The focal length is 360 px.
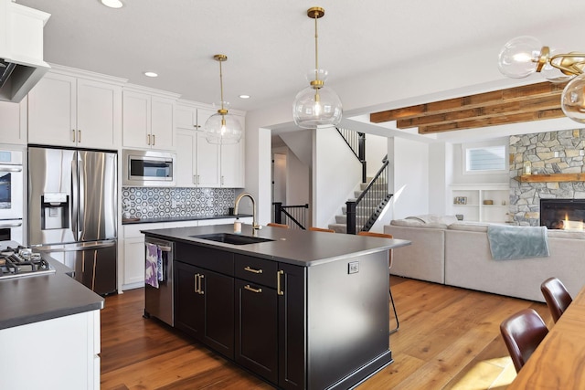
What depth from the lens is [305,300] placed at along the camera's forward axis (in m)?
2.14

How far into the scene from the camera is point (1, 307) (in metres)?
1.25

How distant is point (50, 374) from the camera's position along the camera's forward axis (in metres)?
1.26

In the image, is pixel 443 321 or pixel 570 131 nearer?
pixel 443 321

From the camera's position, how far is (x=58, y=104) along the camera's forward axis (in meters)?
4.07

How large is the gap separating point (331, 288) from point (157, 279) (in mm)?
1891

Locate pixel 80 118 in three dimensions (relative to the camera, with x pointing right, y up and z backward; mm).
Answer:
(-2453, 890, -4219)

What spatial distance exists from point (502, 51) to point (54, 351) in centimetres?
231

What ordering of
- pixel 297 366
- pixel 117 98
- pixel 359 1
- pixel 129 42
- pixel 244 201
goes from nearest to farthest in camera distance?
1. pixel 297 366
2. pixel 359 1
3. pixel 129 42
4. pixel 117 98
5. pixel 244 201

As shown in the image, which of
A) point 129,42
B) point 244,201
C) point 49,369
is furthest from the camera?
point 244,201

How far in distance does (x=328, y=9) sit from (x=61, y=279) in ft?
8.09

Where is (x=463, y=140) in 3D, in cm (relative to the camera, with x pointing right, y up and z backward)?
(383, 123, -813)

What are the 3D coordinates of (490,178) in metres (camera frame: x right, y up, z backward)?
(4.63, 0.38, -8.51)

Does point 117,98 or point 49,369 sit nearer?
point 49,369

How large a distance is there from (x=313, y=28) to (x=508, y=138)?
6882 mm

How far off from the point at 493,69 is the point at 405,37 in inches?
36.6

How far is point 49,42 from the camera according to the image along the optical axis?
10.9 ft

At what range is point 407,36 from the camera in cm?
318

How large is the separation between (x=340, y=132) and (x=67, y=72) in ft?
17.2

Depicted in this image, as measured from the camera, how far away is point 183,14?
2.82 meters

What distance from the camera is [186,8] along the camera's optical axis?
2736 mm

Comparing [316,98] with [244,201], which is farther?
[244,201]

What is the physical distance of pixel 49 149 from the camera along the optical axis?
3967 mm
